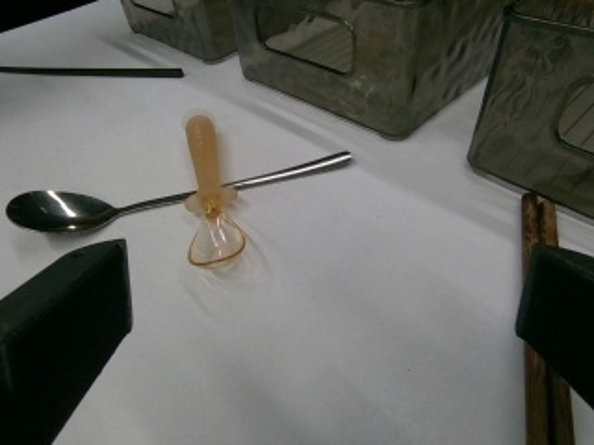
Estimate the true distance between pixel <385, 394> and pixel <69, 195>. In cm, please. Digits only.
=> 18.5
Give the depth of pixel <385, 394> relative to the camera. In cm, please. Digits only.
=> 14.2
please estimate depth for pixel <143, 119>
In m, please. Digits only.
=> 0.288
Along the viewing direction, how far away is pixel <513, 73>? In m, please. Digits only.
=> 0.172
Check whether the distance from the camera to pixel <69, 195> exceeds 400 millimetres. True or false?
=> false
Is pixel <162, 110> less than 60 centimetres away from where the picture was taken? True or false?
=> true
